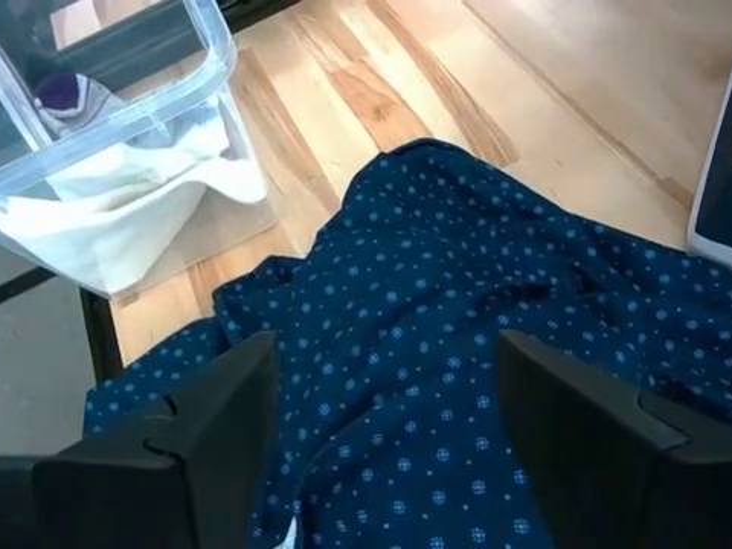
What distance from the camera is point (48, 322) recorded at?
4.408ft

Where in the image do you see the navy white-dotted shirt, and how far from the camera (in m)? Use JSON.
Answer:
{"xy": [475, 383], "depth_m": 0.199}

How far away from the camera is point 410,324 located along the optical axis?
22.4 cm

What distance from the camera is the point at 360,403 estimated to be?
0.215 m

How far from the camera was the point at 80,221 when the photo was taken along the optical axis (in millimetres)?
278

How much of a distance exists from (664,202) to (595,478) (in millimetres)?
304

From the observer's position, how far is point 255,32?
0.473 metres

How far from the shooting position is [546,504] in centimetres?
8.7

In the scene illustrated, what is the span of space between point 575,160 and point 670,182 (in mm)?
59

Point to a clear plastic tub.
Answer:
[80, 145]

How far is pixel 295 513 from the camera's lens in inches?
7.90

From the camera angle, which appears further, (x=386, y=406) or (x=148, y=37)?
(x=148, y=37)

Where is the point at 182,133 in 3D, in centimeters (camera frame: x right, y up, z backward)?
(-9.9, 7.6, -26.4)

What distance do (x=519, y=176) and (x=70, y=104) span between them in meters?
0.367

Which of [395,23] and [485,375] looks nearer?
[485,375]

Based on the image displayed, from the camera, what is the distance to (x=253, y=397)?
0.085m

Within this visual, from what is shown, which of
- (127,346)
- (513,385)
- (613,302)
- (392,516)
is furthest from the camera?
(127,346)

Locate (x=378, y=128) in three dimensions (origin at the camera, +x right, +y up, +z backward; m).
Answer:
(0.010, 0.114, -0.390)
